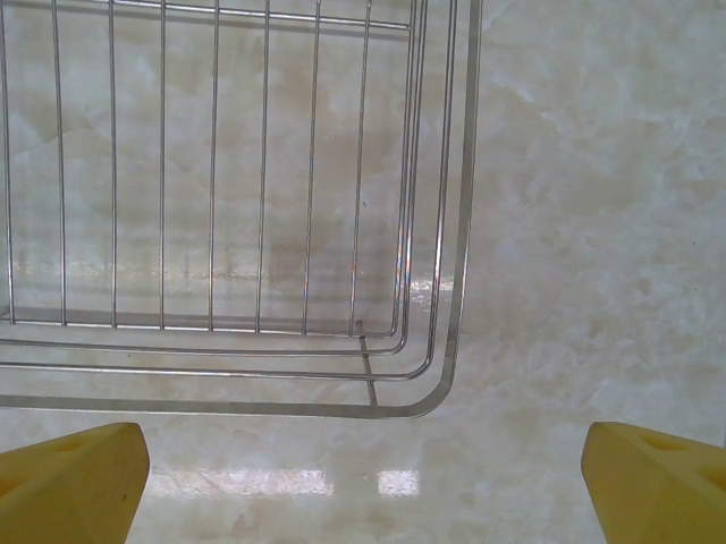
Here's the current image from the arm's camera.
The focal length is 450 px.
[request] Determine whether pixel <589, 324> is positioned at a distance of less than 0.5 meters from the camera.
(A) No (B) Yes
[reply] B
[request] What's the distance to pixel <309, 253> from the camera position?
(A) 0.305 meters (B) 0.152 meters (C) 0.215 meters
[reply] A
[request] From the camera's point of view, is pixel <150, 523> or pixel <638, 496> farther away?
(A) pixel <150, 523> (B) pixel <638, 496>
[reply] A
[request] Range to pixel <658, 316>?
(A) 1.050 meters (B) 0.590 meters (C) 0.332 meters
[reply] C
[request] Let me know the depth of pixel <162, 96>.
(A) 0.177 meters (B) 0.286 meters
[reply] B
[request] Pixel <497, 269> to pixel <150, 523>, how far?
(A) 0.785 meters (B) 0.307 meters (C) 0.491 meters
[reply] B
